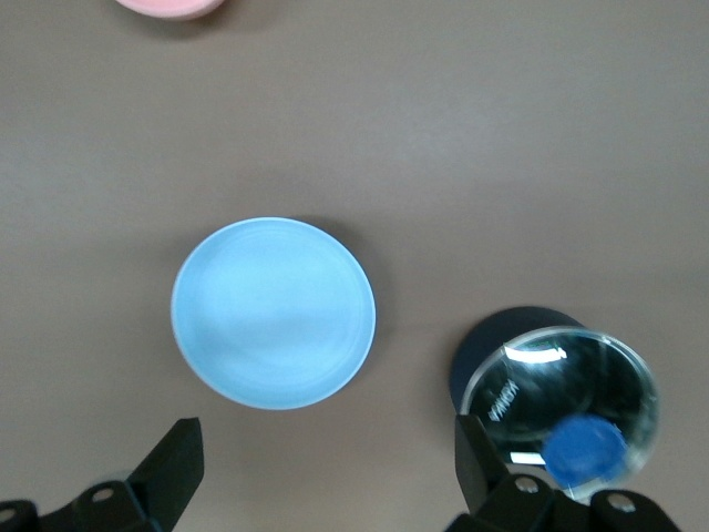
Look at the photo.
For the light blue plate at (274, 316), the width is 19.7cm.
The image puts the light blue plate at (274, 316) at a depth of 43.8cm.
